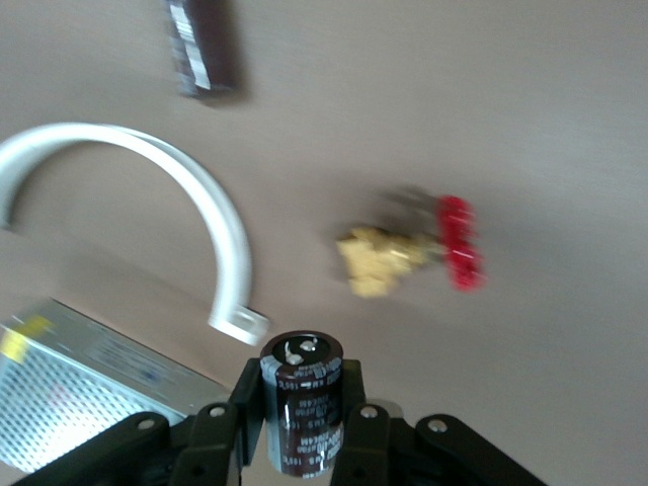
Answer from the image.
**Question:** Is the spot at pixel column 155, row 410 further away from the camera than the electrolytic capacitor at pixel column 302, row 400? Answer yes or no.
**Answer:** yes

**Question:** Is the spot at pixel column 562, row 285 further away from the camera than the spot at pixel column 599, row 98? Answer yes or no.
**Answer:** yes

**Question:** dist the spot at pixel column 155, row 410 to the electrolytic capacitor at pixel column 302, row 400 (cm)? Round it. Spell it out.
**Answer:** fifteen centimetres

